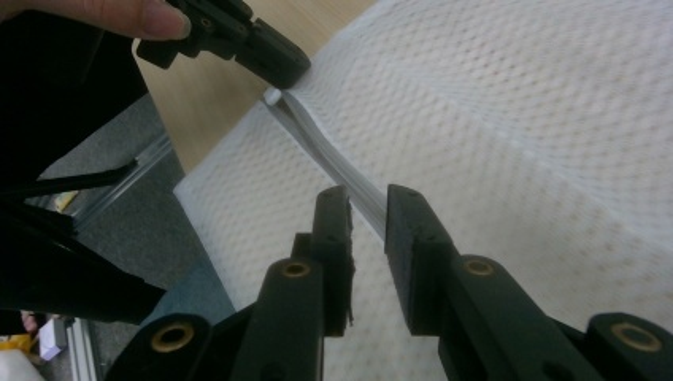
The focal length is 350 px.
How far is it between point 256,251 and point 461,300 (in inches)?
5.63

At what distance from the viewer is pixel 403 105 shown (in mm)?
189

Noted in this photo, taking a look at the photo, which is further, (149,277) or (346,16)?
(149,277)

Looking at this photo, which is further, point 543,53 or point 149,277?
point 149,277

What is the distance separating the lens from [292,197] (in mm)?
193

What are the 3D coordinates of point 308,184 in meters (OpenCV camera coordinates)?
(-0.015, -0.003, 0.192)

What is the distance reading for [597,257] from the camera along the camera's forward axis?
5.17 inches

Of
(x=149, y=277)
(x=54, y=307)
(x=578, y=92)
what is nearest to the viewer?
(x=578, y=92)

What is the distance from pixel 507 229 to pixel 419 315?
0.09 meters

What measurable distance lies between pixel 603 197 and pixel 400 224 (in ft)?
0.35

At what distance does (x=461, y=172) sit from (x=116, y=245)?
1171mm

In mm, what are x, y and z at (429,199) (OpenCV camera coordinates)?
(45, 4, 165)

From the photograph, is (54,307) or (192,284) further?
(54,307)

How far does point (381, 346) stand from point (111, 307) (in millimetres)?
325

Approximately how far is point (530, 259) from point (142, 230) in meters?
1.12

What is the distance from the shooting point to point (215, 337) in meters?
0.06

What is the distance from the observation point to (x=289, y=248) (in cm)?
18.1

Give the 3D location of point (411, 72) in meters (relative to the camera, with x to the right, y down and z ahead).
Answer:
(0.043, -0.067, 0.195)

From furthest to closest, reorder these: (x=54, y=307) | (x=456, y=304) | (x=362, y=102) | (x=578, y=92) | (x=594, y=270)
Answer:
1. (x=54, y=307)
2. (x=362, y=102)
3. (x=578, y=92)
4. (x=594, y=270)
5. (x=456, y=304)

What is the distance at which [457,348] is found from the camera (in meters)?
0.07

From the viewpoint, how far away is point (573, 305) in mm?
129

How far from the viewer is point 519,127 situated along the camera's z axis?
0.528ft

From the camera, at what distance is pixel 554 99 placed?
0.524 feet
